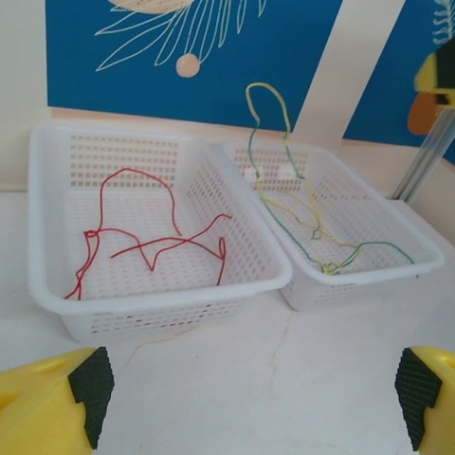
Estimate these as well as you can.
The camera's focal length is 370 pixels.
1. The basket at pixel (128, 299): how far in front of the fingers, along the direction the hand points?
196 mm
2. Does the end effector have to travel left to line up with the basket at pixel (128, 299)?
yep
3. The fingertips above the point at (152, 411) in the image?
yep
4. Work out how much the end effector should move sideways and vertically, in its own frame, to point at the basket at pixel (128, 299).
left: 107 mm / down: 126 mm
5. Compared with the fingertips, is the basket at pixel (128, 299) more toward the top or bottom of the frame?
top
